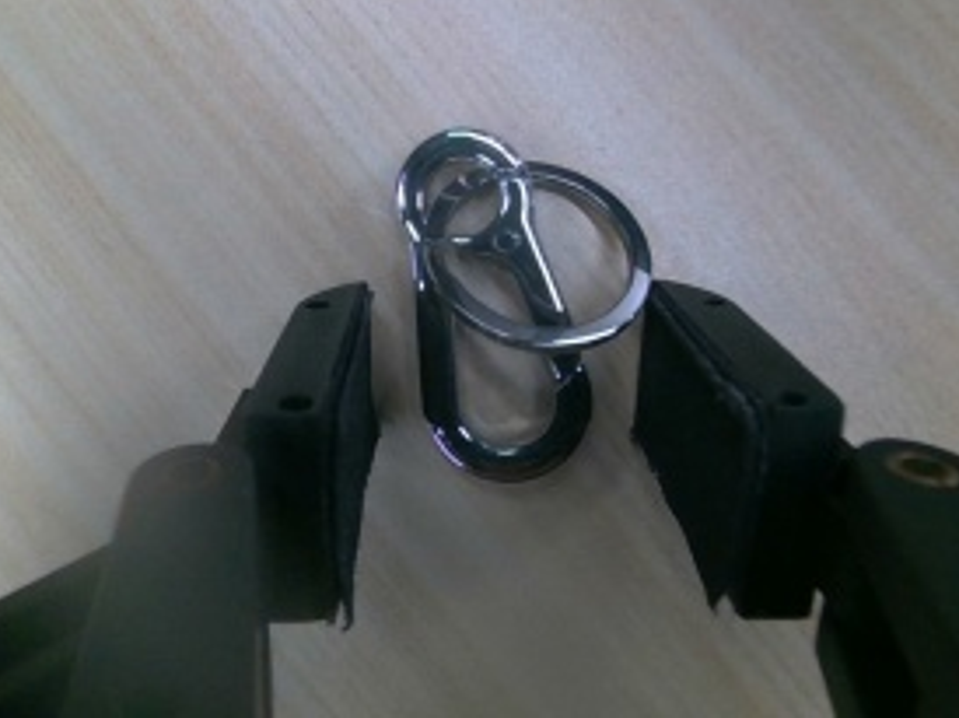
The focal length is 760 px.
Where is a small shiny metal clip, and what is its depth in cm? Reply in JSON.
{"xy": [463, 148], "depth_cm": 10.9}
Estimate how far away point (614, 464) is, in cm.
11.2
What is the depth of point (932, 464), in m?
0.067
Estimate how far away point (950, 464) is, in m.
0.067
